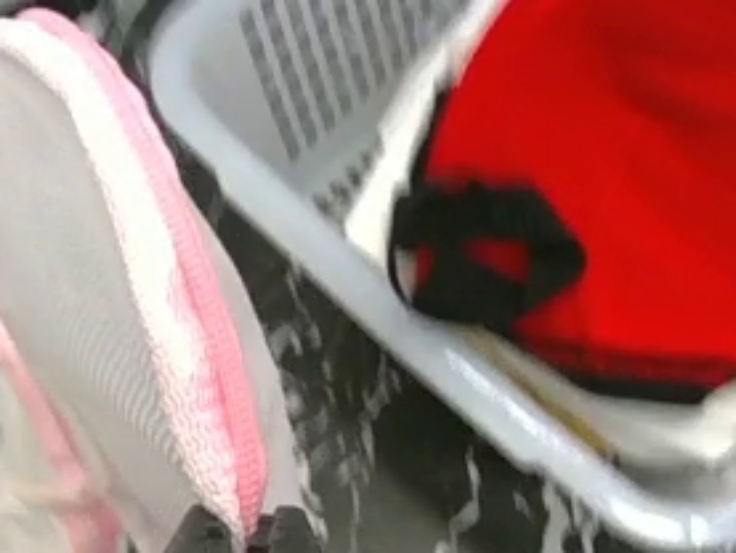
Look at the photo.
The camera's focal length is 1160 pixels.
Query: What distance separates the red bra at (628, 118) from pixel (524, 551), in cm?
Result: 16.9 cm.
Query: the depth at pixel (429, 426), in cm?
Result: 46.1 cm.
Query: How far apart are pixel (641, 389) and pixel (429, 426) in real space, point to point, in cm?
Result: 11.0 cm.
Query: Estimate the distance from the camera to the red bra at (628, 118). (in cm)
Result: 37.5 cm.
Query: Estimate how far from the lens pixel (386, 19) is. (in cm)
Result: 49.1 cm.
Query: Measured from the camera, is pixel (131, 27) farther than pixel (524, 551)? Answer yes or no.
Result: Yes.
